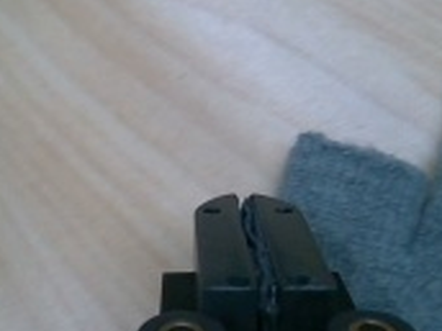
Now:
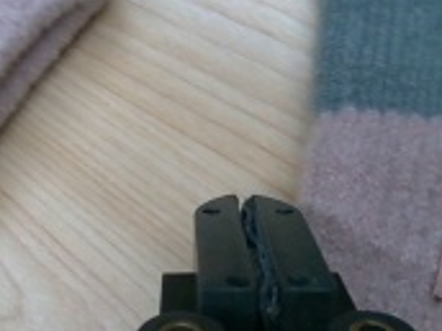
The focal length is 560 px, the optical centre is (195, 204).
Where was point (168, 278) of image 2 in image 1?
on the gripper
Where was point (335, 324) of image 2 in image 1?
on the gripper
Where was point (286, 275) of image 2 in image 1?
on the gripper
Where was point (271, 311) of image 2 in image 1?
on the gripper
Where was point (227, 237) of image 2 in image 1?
on the gripper
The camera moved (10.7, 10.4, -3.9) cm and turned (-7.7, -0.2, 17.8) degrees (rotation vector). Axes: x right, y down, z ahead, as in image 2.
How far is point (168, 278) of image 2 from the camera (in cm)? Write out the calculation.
Same point in image 1: it moves with the camera, so can't triangulate
Depth by eye ≈ 8.9 cm
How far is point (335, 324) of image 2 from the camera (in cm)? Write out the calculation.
Same point in image 1: it moves with the camera, so can't triangulate
Depth by eye ≈ 7.1 cm
